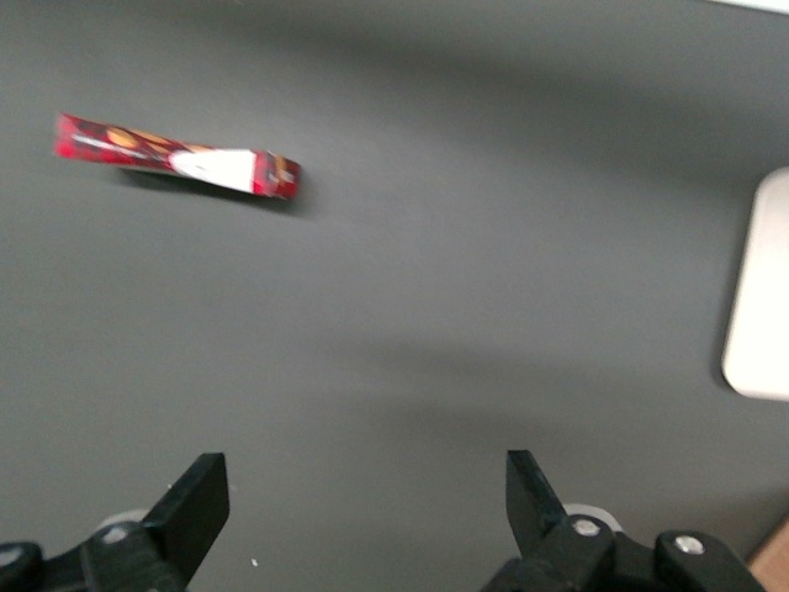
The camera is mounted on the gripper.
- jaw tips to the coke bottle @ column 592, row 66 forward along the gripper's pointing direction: Can't see any coke bottle.
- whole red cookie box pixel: column 173, row 156
